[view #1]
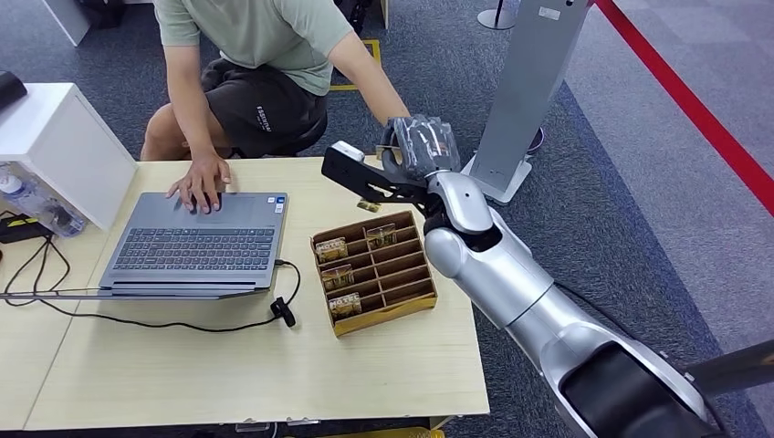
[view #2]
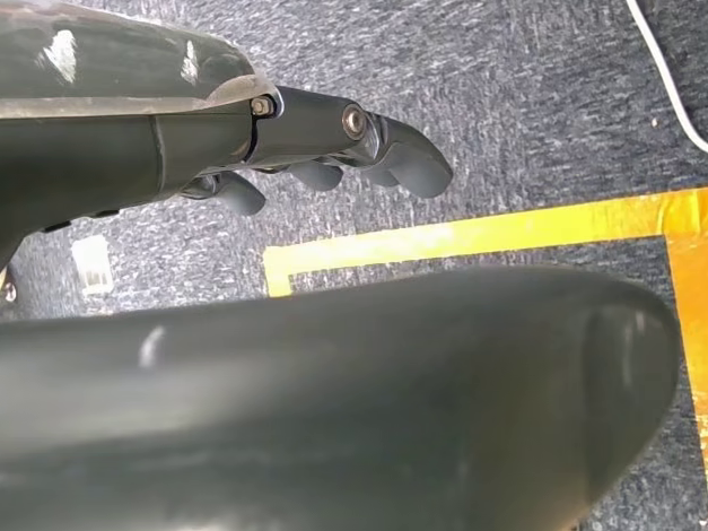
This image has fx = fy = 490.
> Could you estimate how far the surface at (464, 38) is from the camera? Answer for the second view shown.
In camera coordinates, the surface at (464, 38) has a depth of 25 inches.
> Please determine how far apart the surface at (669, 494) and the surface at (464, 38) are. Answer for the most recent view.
distance from the surface at (669, 494) to the surface at (464, 38) is roughly 24 inches
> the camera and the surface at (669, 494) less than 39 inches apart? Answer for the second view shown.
Yes.
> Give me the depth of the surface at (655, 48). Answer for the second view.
The range from the camera to the surface at (655, 48) is 21 inches.
